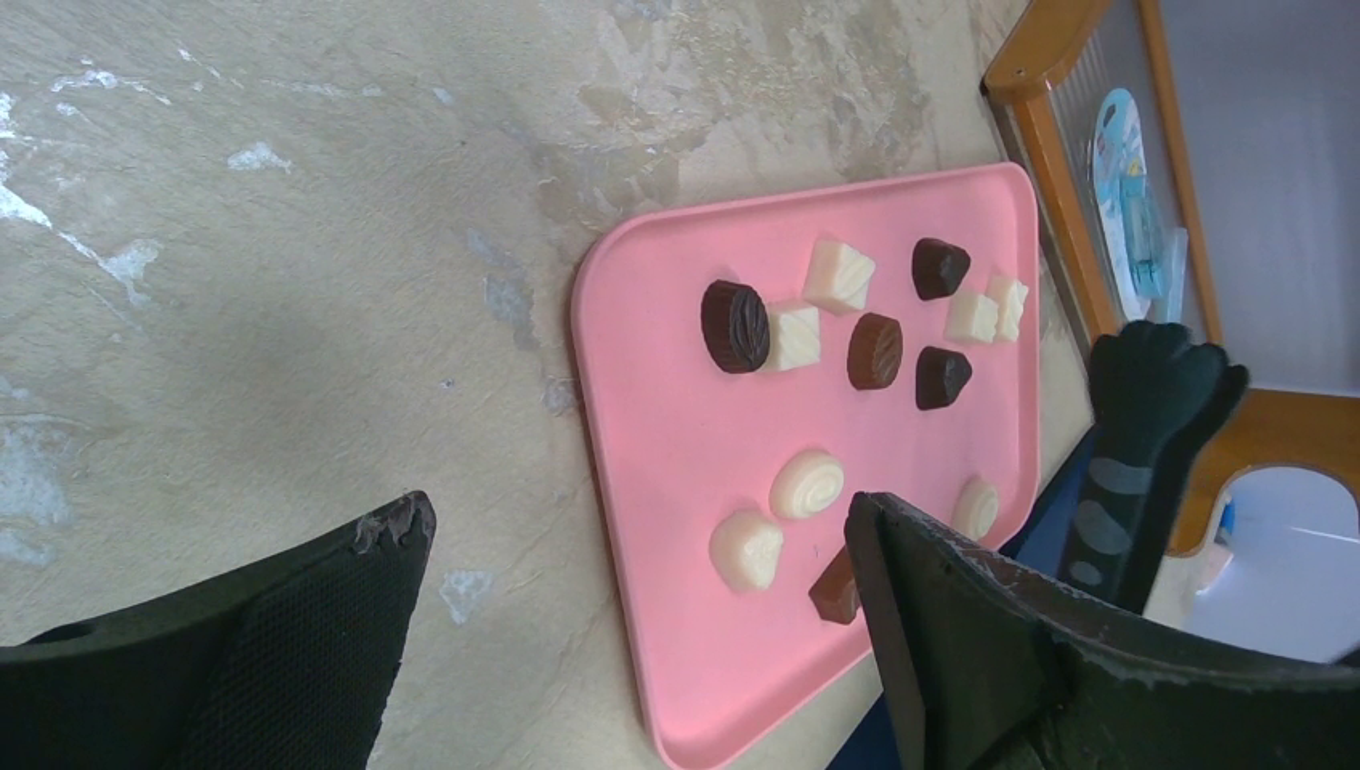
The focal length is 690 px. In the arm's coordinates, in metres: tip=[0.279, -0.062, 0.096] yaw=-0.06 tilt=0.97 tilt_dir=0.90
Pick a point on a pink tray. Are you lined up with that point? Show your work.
Pink tray: pixel (701, 429)
Spot straight below the gripper: (484, 452)
Error right in the image: about 0.086 m
Error up in the image: about 0.000 m
Image right, in the arm's axes = (cos(yaw), sin(yaw)) = (cos(-0.06), sin(-0.06)) = (0.998, -0.060)
Image up, in the arm's axes = (-sin(yaw), cos(yaw)) = (0.060, 0.998)
Move = error right * image right + error up * image up = 0.086 * (0.998, -0.060) + 0.000 * (0.060, 0.998) = (0.086, -0.005) m
Goal = tip + move = (0.279, -0.062) + (0.086, -0.005) = (0.365, -0.067) m
Length of the move = sqrt(0.086^2 + (-0.005)^2) = 0.086 m
Lined up (within 0.02 m)? 0.086 >= 0.02, so no
